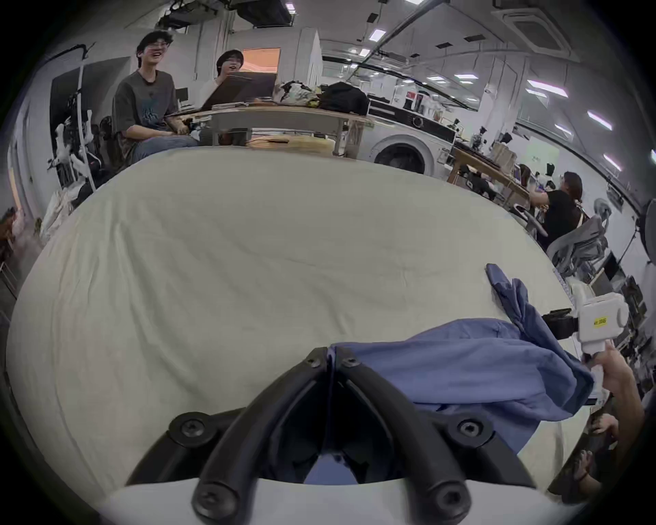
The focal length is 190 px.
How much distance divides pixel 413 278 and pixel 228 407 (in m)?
0.284

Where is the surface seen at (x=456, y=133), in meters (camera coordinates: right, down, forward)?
(0.801, -0.806, 0.861)

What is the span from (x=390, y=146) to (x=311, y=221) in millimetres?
958

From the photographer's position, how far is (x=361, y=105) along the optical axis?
2.590 feet

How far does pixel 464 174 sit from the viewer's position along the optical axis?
141.09 inches

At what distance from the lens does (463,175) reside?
3.605 meters

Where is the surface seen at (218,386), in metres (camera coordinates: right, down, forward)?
(-0.100, 0.112, 0.135)

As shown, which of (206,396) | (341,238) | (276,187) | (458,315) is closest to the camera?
(206,396)

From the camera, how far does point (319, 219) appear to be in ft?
1.121

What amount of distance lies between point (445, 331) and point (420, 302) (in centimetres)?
5.8

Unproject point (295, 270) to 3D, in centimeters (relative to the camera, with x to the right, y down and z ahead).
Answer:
(-4.2, 1.0, 24.8)

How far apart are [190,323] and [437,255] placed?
1.311 ft

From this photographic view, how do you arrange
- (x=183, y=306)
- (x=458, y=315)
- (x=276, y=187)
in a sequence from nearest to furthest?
(x=183, y=306)
(x=458, y=315)
(x=276, y=187)

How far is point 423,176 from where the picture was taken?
2.581ft

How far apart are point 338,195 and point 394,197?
0.560ft

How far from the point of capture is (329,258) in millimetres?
275

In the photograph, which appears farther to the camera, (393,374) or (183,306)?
(183,306)

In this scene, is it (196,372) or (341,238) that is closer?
(196,372)

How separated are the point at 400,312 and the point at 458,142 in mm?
1402

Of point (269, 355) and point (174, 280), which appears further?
point (174, 280)

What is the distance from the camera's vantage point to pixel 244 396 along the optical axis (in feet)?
0.447

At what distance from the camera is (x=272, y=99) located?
782 mm

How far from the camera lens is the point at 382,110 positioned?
80.9 cm
